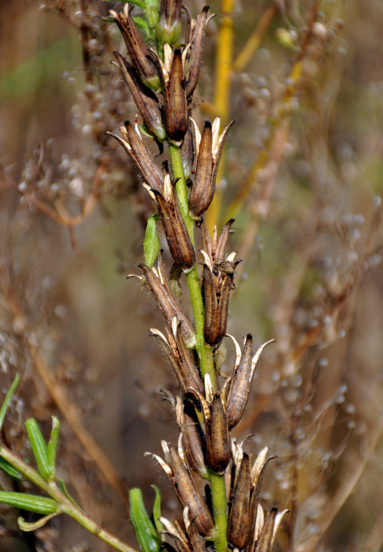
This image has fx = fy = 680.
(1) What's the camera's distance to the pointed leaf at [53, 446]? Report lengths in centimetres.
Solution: Roughly 21.9 cm from the viewpoint.
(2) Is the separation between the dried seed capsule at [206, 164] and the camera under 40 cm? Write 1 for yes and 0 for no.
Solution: 1
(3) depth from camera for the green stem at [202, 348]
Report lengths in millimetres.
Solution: It's 198 mm away.
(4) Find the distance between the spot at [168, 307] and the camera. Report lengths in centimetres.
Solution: 19.9 cm or so.
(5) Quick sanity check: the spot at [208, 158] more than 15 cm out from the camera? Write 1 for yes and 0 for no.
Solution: 1
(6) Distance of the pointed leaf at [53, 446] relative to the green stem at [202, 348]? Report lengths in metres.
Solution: My estimate is 0.062 m.
